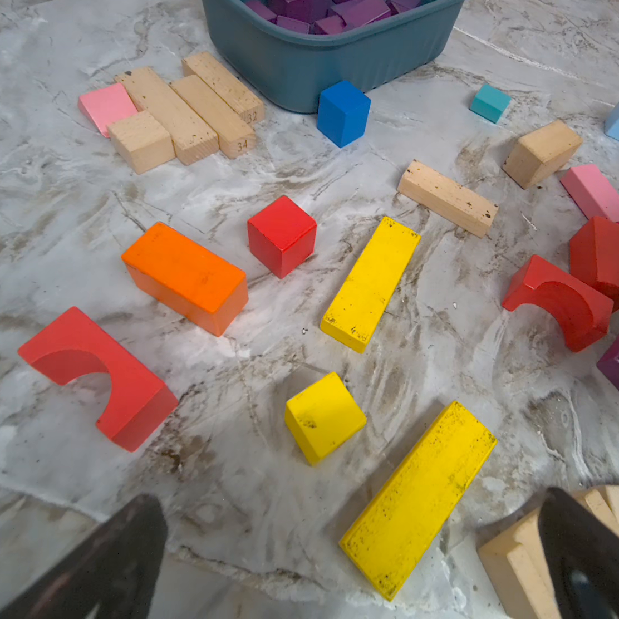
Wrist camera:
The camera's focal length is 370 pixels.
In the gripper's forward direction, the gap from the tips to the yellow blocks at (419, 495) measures 0.054 metres.
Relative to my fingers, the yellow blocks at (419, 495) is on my right.
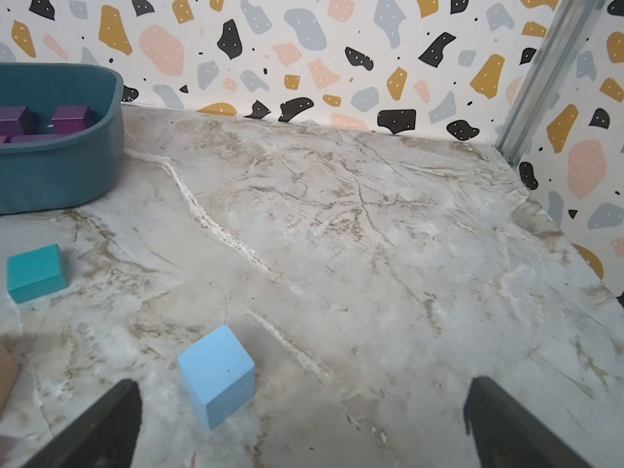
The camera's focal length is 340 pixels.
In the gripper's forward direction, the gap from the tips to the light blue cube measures 0.049 metres.
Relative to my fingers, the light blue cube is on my left.
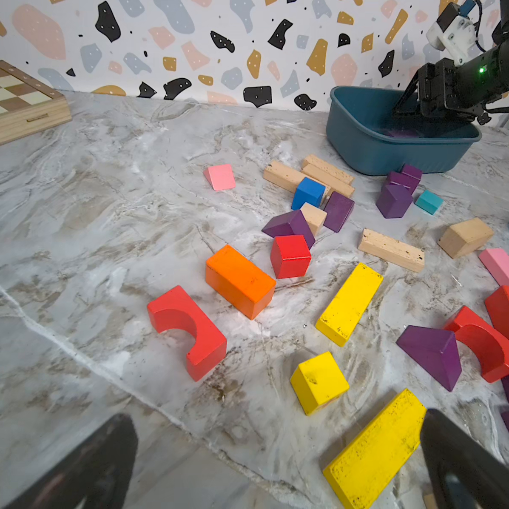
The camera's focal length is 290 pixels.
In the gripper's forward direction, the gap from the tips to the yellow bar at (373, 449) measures 0.054 metres.
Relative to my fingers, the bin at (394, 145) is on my right.
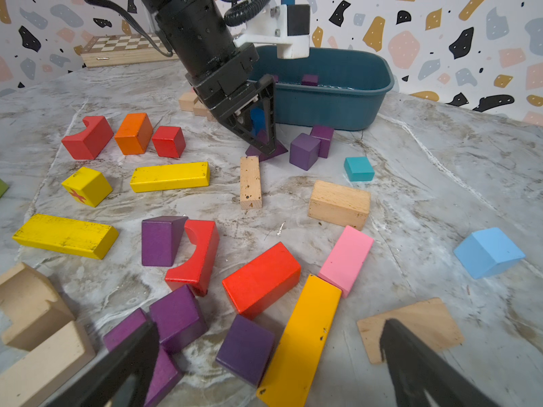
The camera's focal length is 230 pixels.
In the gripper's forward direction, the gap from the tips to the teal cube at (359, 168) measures 0.212 metres.
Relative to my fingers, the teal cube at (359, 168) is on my right.
